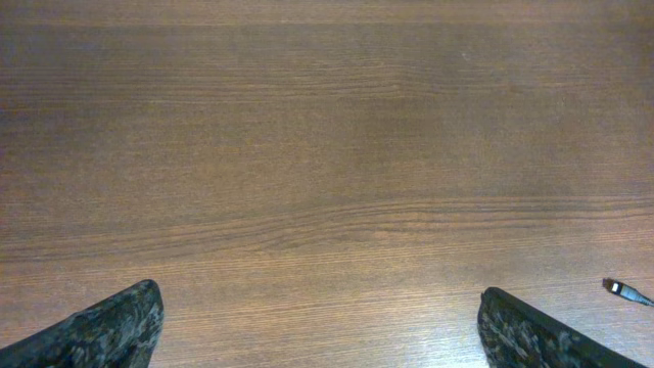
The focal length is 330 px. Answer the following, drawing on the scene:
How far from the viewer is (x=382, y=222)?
37.1 cm

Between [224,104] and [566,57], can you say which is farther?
[566,57]

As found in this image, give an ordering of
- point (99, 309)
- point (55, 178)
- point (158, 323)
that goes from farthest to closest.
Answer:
point (55, 178) > point (158, 323) > point (99, 309)

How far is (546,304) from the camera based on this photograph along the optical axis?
36.9 centimetres

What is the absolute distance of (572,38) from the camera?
455mm

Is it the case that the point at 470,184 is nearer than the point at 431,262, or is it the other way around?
the point at 431,262

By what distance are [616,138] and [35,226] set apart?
68.7cm

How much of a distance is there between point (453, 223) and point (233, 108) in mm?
285

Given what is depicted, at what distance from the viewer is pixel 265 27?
0.41 m

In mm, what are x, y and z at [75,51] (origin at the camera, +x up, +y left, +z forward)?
(154, 293, 381)

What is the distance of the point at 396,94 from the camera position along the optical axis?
0.41 m

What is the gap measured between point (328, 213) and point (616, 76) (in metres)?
0.44

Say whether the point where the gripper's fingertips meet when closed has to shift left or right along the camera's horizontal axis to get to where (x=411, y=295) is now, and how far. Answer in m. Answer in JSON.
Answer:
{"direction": "right", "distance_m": 0.091}

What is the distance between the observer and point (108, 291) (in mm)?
328

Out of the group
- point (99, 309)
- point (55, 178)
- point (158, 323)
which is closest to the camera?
point (99, 309)

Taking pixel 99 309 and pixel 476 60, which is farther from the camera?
pixel 476 60

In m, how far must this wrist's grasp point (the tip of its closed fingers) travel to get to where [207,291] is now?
0.28

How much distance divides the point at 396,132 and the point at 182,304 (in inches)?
11.82

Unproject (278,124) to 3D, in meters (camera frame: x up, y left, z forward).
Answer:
(0.070, 0.057, 0.385)

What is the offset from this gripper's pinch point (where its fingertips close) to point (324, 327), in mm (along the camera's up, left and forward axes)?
(-113, 3, 246)

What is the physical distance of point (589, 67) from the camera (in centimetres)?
44.7

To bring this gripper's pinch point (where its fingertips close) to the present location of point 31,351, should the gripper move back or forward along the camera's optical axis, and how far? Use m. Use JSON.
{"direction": "back", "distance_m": 0.038}

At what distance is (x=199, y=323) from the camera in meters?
0.33

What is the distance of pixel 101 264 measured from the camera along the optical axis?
0.33 meters

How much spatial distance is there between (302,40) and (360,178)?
0.619 ft

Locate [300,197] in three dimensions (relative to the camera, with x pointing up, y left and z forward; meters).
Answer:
(-0.015, 0.030, 0.368)

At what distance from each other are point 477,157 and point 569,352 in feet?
1.21
